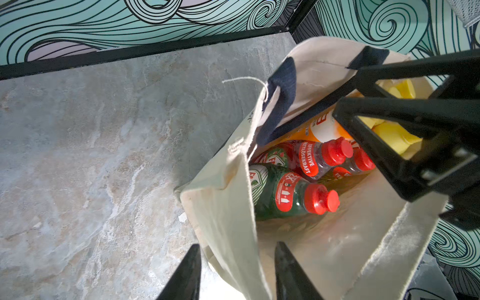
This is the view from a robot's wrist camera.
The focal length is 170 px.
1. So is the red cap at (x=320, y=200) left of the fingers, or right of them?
Right.
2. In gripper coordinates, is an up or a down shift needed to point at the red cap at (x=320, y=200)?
Down.
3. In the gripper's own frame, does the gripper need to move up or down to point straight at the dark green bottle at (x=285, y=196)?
Down.
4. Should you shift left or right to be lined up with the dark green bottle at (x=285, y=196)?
Right.
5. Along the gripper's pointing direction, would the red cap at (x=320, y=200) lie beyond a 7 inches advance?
No.
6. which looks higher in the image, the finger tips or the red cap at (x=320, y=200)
The red cap at (x=320, y=200).
